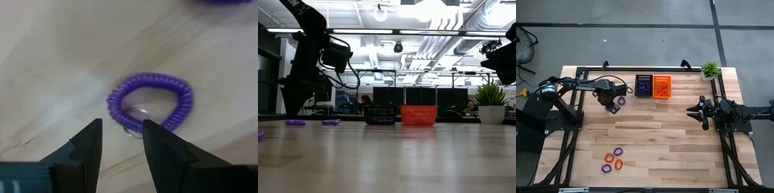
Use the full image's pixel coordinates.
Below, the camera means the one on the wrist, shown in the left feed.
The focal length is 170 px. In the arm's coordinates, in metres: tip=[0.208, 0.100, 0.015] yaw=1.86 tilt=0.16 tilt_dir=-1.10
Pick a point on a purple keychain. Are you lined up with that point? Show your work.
Purple keychain: at (150, 106)
Where the gripper would land: (127, 118)
Gap right in the image ≈ 0.016 m
Gap up in the image ≈ 0.008 m
Image right, in the arm's axes = (cos(yaw), sin(yaw)) = (cos(1.86), sin(1.86)) = (-0.285, 0.958)
Image up, in the arm's axes = (-sin(yaw), cos(yaw)) = (-0.958, -0.285)
Move = gap right × image right + gap up × image up = 0.016 × (-0.285, 0.958) + 0.008 × (-0.958, -0.285) = (-0.012, 0.013) m
Goal = tip + move = (0.208, 0.100) + (-0.012, 0.013) = (0.196, 0.113) m
Distance to move = √((-0.012)² + 0.013²) = 0.018 m
Lined up (within 0.02 m)? 0.018 < 0.02, so yes
